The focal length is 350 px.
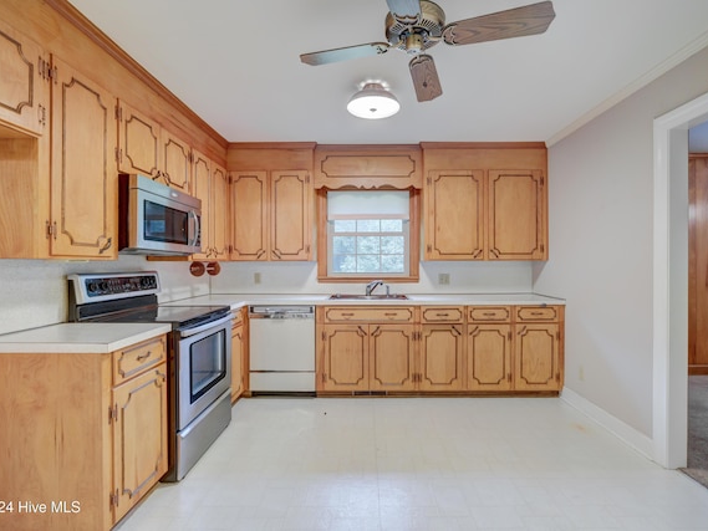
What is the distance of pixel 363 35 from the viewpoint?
181cm

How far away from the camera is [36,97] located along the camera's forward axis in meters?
1.52

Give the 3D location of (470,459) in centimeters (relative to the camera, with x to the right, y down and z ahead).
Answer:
(74, 123, 217)

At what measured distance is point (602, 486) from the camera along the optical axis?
188cm

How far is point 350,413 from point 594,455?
5.68 ft

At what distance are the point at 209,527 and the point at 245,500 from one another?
8.4 inches

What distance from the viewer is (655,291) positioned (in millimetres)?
2082

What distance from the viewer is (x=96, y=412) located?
4.99 ft

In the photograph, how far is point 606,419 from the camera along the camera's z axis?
252 centimetres

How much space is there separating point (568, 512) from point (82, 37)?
3376mm

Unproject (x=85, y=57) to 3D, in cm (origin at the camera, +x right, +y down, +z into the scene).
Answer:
(-134, -104, 180)

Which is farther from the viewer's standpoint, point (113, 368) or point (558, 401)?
point (558, 401)

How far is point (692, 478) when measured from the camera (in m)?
1.92

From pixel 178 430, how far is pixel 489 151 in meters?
3.41

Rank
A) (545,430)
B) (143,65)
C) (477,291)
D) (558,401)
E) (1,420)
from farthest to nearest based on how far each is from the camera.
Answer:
(477,291)
(558,401)
(545,430)
(143,65)
(1,420)

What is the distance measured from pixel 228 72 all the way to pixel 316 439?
249cm

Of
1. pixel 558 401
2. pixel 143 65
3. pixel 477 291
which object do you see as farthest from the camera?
pixel 477 291

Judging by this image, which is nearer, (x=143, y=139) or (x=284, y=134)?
(x=143, y=139)

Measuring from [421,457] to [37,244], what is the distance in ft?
7.63

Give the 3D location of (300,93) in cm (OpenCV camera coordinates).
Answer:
(-37, -119, 243)

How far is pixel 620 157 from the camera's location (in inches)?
94.2

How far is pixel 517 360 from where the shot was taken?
10.4 feet

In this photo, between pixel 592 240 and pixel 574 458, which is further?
pixel 592 240
